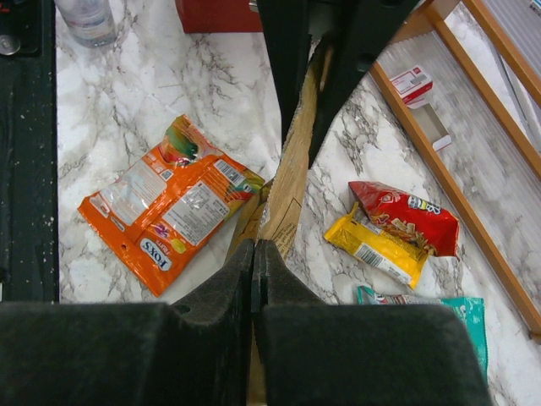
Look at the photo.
### Estimate the camera's range to the spot at 64,46.
43 cm

### Need to know the nearer one: the spot at 72,173 or the spot at 522,142.
the spot at 72,173

### From this vantage point, how far off is the spot at 200,158?
37 cm

